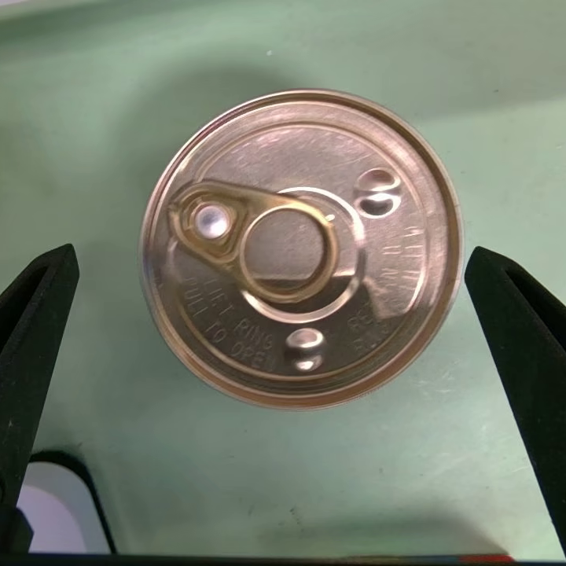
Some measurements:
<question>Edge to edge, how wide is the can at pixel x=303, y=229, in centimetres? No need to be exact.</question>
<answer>7 centimetres</answer>
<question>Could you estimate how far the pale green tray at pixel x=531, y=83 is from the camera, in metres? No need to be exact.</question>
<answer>0.13 metres</answer>
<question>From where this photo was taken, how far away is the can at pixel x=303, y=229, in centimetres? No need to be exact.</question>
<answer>11 centimetres</answer>
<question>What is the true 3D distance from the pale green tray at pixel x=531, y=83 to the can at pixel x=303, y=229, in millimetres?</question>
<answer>81 millimetres</answer>
